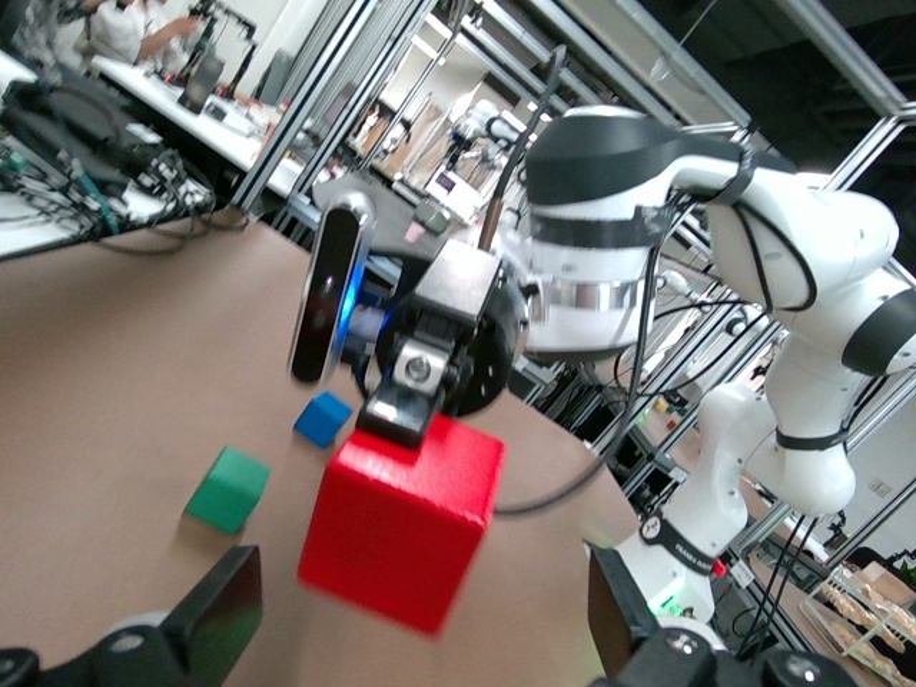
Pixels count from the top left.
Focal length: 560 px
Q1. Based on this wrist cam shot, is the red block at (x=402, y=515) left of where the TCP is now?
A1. Yes

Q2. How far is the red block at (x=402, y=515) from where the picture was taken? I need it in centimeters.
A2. From the lens, the red block at (x=402, y=515) is about 25.8 cm away.

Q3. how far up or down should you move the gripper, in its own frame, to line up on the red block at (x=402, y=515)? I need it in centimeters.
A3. In gripper coordinates, the vertical correction needed to align with the red block at (x=402, y=515) is 2.3 cm down.

